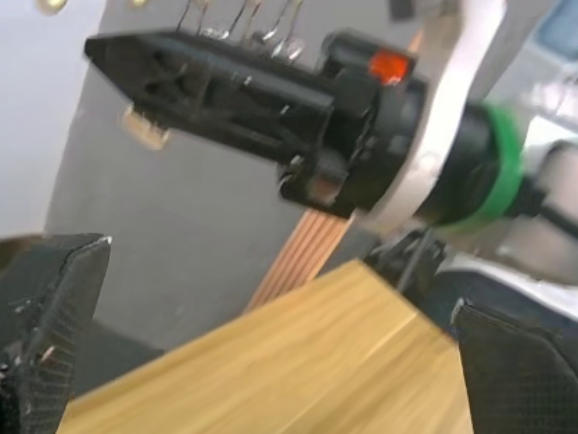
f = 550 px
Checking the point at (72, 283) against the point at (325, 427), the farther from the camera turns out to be the point at (325, 427).
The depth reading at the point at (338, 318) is 59 cm.
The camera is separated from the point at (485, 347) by 9 cm.
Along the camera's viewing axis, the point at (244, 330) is 53 cm out.
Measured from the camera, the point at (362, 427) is 46 cm away.
